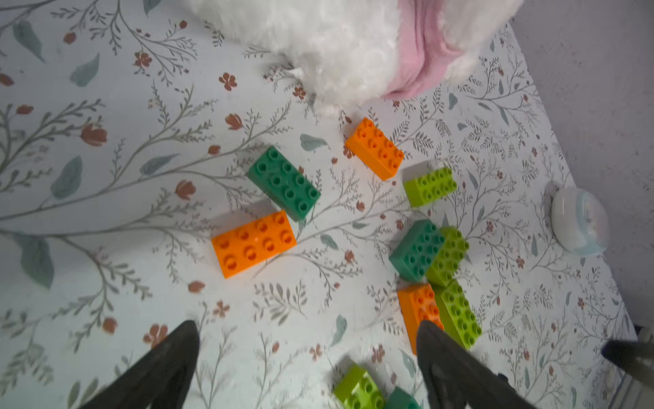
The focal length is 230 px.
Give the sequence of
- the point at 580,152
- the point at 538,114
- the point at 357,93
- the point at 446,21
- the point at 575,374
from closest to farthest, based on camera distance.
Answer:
the point at 446,21 → the point at 357,93 → the point at 575,374 → the point at 538,114 → the point at 580,152

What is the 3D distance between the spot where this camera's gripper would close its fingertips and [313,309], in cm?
12.5

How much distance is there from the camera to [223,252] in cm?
18.2

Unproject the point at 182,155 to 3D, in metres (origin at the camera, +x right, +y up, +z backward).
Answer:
(-0.110, 0.038, -0.196)

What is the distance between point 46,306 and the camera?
5.92 inches

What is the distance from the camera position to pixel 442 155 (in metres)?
0.314

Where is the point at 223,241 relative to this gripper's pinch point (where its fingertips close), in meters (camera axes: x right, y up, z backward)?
(-0.070, 0.021, -0.089)

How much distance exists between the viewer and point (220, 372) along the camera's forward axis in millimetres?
178

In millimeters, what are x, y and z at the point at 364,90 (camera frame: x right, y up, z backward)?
(48, 94, -205)

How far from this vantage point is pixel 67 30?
183 mm

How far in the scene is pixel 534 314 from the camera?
12.69 inches

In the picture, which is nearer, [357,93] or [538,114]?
[357,93]

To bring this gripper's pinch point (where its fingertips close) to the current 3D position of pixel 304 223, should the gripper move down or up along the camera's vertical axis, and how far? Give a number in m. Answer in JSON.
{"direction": "up", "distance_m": 0.031}

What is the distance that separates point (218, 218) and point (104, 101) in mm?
124

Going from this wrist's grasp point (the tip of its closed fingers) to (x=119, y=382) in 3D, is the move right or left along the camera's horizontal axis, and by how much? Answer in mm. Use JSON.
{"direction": "left", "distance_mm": 54}

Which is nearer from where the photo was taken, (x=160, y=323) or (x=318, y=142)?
(x=160, y=323)

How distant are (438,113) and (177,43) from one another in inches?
12.82

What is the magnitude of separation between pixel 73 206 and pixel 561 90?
780 millimetres

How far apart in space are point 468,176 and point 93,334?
16.71 inches

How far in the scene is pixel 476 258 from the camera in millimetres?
300

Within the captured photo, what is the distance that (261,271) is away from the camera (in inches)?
7.94

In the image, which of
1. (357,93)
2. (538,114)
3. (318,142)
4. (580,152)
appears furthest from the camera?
(580,152)

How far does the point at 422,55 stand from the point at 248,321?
0.256 meters

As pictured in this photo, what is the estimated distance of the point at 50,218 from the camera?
15.9 centimetres

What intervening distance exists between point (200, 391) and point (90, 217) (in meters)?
0.145

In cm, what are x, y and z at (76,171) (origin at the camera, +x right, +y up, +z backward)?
(-17.3, 2.1, -16.8)

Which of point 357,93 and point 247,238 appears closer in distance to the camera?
point 247,238
